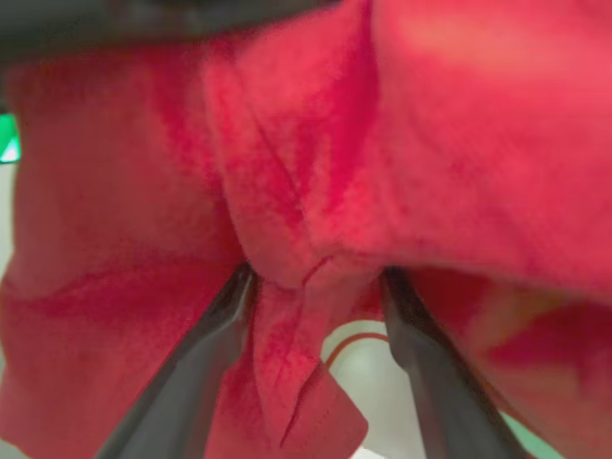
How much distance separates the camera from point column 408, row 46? approximately 0.058 m
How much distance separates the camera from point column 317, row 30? approximately 0.064 m
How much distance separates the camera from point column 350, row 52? approximately 0.065 m
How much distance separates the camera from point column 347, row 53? approximately 0.065 m
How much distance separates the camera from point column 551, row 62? approximately 0.052 m
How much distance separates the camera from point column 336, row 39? approximately 0.064 m
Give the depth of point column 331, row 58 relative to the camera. approximately 0.065 m
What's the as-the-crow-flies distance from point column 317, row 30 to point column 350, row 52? approximately 0.008 m
